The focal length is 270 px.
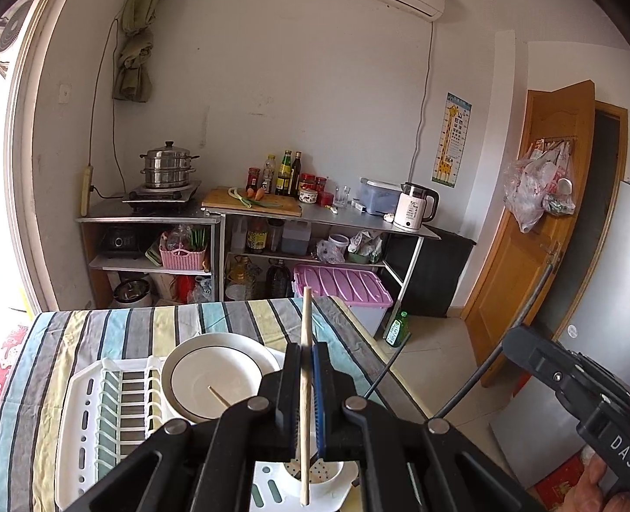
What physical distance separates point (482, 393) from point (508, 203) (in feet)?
4.047

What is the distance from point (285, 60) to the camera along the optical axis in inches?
48.77

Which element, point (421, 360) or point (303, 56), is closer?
point (303, 56)

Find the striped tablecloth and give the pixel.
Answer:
[26,395]

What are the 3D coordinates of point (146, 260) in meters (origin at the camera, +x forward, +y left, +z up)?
(1.134, 0.826, -0.004)

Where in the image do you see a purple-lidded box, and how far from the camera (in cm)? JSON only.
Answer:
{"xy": [344, 287], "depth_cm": 148.4}

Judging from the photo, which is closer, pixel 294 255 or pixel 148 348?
pixel 148 348

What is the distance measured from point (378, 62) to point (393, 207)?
95.0 centimetres

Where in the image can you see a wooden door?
(540, 228)

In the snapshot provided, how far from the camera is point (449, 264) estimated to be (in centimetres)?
179.6

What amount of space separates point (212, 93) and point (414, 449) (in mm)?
1645

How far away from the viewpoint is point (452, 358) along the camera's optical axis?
153.8cm

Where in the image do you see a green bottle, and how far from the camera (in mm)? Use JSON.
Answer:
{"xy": [396, 328], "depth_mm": 1529}

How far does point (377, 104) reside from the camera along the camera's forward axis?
1443mm

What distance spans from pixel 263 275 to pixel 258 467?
4.766ft

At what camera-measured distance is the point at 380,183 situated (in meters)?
1.444

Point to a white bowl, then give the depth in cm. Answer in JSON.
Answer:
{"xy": [213, 382], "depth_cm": 30.3}

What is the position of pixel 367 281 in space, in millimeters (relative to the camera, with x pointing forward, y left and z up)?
(1598, -321, -154)

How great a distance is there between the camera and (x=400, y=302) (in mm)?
1515

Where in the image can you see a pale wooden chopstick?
(306, 395)

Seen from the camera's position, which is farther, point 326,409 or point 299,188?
point 299,188

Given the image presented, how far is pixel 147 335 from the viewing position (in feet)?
1.326

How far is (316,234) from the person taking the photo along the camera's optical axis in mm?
1705
